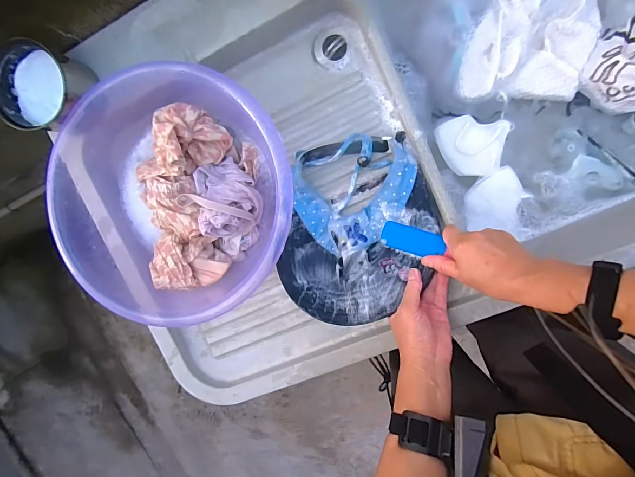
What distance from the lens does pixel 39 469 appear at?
4.879 ft

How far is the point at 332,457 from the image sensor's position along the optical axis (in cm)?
135.8

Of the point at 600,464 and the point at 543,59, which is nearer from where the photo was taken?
the point at 600,464

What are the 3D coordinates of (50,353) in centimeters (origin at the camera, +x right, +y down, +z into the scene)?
(-107.0, 45.7, 143.3)

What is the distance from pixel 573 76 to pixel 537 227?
0.757ft

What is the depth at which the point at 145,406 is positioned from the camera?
4.743 feet

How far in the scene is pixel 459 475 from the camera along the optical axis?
348 mm

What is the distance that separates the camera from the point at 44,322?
138.0 cm

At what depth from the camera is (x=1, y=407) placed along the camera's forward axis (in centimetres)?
141.1

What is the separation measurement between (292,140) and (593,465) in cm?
50.0

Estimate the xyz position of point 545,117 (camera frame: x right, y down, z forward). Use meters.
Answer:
(0.360, -0.192, 0.567)

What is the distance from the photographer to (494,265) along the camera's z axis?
39.1cm

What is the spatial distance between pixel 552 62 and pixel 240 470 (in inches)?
63.58

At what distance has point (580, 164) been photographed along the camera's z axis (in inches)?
21.97

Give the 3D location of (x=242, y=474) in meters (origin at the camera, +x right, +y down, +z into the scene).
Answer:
(-0.300, 0.937, 1.430)

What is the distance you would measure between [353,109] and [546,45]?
0.319m

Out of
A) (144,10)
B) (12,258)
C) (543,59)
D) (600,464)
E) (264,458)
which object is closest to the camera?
(600,464)

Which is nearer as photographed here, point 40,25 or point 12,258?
point 40,25

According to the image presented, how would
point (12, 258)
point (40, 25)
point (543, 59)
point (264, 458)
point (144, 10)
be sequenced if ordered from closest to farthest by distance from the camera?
point (40, 25), point (144, 10), point (543, 59), point (12, 258), point (264, 458)

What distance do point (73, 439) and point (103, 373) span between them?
30.8cm

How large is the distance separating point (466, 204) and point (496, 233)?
17.9 cm

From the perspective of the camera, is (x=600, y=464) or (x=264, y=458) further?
(x=264, y=458)

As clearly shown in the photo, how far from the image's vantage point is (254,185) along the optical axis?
1.711ft
